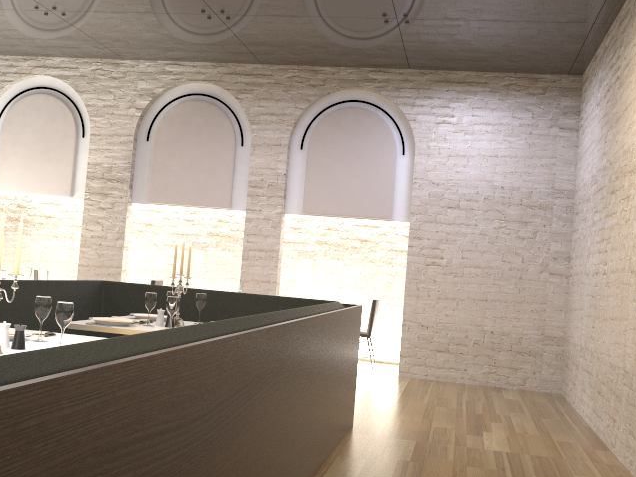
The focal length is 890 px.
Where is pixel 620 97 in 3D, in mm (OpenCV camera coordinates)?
(2673, -1250, 7947)

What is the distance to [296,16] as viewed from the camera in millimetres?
9226

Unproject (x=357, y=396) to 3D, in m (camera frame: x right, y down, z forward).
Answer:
(0.40, 1.59, 8.98)

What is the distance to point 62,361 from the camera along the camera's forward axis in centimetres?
211

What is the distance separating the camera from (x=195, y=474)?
2826 millimetres

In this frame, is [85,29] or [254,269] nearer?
[85,29]

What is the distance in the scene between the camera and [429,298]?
436 inches

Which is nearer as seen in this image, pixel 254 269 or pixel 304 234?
pixel 254 269

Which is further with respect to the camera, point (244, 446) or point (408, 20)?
point (408, 20)

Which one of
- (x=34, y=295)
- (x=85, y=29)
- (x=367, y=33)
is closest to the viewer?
(x=34, y=295)

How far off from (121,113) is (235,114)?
5.13 ft

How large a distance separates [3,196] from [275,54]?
541 cm

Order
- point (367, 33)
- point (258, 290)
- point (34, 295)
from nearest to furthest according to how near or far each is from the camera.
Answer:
point (34, 295)
point (367, 33)
point (258, 290)

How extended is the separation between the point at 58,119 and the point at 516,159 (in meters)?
6.15

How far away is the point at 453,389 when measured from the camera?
10.3 m

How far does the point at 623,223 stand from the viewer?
289 inches

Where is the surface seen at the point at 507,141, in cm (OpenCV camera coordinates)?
(233, -120, 1100)

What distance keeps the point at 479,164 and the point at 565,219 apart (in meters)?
1.22

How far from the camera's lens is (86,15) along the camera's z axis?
9766mm

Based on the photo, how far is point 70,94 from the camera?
12.1 metres

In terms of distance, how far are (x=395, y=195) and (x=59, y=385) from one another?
9.69 m

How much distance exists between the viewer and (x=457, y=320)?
11.0m

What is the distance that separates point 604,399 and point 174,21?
591cm
